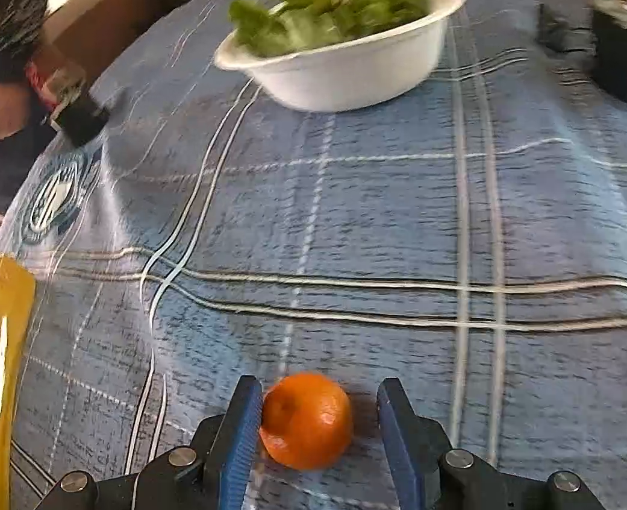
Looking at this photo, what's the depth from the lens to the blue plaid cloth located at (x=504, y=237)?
0.142 metres
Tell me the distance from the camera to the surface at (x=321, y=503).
0.112 metres
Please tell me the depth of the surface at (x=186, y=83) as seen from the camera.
0.320 metres
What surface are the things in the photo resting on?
They are resting on a blue cloth with pale crossing lines.
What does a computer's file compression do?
It makes files take up less storage space.
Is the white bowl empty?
No, it isn't.
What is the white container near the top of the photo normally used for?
It is a bowl, normally used for holding or serving food.
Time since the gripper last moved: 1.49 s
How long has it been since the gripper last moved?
1.49 s
